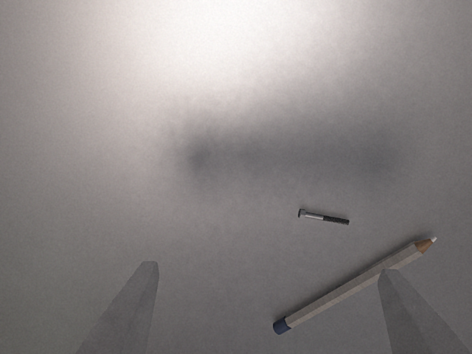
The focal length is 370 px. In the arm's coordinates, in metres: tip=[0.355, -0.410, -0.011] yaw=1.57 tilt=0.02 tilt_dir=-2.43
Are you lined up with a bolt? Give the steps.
Bolt: at (321, 217)
Spot straight below the gripper: (265, 188)
Gap right in the image ≈ 0.030 m
Gap up in the image ≈ -0.015 m
Image right, in the arm's axes = (cos(yaw), sin(yaw)) = (cos(1.57), sin(1.57)) = (0.001, 1.000)
Image up, in the arm's axes = (-sin(yaw), cos(yaw)) = (-1.000, 0.001)
Move = gap right * image right + gap up * image up = 0.030 * (0.001, 1.000) + (-0.015) * (-1.000, 0.001) = (0.015, 0.030) m
Target = tip + move = (0.355, -0.410) + (0.015, 0.030) = (0.370, -0.380) m
Length of the move = sqrt(0.015^2 + 0.030^2) = 0.034 m
Lined up (within 0.02 m)? 0.034 >= 0.02, so no
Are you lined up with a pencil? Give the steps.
Pencil: at (352, 285)
Spot straight below the gripper: (265, 188)
Gap right in the image ≈ 0.054 m
Gap up in the image ≈ -0.063 m
Image right, in the arm's axes = (cos(yaw), sin(yaw)) = (cos(1.57), sin(1.57)) = (0.001, 1.000)
Image up, in the arm's axes = (-sin(yaw), cos(yaw)) = (-1.000, 0.001)
Move = gap right * image right + gap up * image up = 0.054 * (0.001, 1.000) + (-0.063) * (-1.000, 0.001) = (0.063, 0.054) m
Target = tip + move = (0.355, -0.410) + (0.063, 0.054) = (0.418, -0.356) m
Length of the move = sqrt(0.063^2 + 0.054^2) = 0.083 m
Lined up (within 0.02 m)? 0.083 >= 0.02, so no
